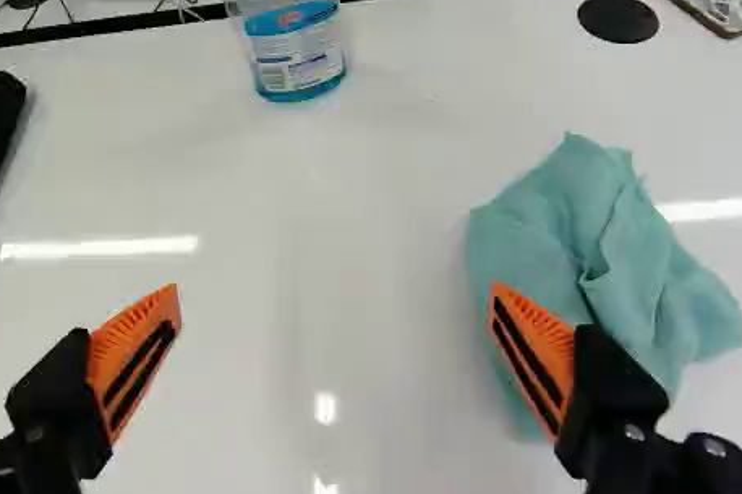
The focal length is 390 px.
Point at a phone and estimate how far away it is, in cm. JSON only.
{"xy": [723, 5], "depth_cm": 44.8}
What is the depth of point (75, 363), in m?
0.118
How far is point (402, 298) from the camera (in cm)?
32.6
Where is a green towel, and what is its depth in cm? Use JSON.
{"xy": [575, 237], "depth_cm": 30.9}
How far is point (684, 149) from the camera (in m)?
0.377
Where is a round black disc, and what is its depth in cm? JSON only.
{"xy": [614, 18], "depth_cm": 46.6}
